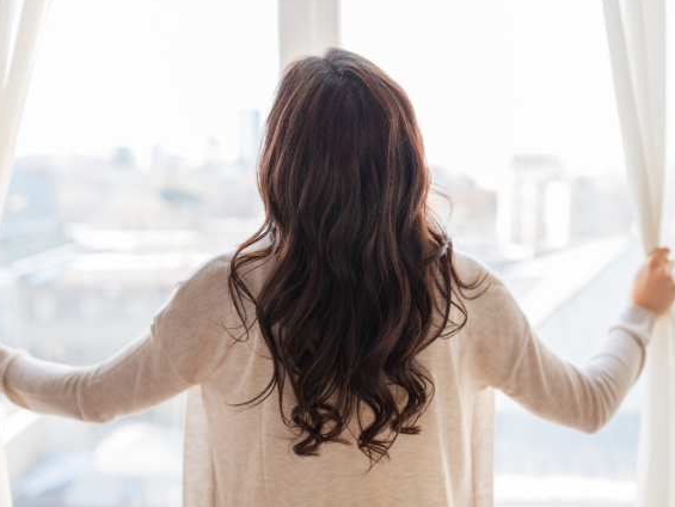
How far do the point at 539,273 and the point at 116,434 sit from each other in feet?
3.86

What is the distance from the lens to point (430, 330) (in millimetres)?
824

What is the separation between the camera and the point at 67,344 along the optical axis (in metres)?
1.33

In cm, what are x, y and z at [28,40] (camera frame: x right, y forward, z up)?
(-60, 103, 42)

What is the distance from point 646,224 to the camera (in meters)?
1.05

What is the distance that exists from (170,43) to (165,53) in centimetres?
2

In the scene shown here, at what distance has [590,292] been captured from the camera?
4.30 ft

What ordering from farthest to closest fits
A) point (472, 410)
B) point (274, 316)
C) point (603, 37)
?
point (603, 37)
point (472, 410)
point (274, 316)

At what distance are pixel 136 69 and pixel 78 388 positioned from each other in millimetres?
739

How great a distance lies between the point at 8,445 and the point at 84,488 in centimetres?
22

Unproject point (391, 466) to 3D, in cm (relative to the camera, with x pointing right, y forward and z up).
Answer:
(9, 87, -37)

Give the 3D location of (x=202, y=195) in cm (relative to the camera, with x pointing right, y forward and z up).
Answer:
(-33, 129, 14)

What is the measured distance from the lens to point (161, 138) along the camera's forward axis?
126 centimetres

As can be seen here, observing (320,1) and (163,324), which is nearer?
(163,324)

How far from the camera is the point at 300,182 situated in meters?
0.78

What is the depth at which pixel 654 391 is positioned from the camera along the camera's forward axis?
3.45 feet

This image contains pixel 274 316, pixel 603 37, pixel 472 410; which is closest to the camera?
pixel 274 316

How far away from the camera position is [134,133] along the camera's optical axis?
4.14ft

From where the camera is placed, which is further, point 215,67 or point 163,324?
point 215,67

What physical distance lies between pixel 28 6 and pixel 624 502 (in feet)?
6.03

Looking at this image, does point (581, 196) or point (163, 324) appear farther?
point (581, 196)

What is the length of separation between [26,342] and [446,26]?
1.29 metres

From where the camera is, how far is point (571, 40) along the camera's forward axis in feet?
3.96
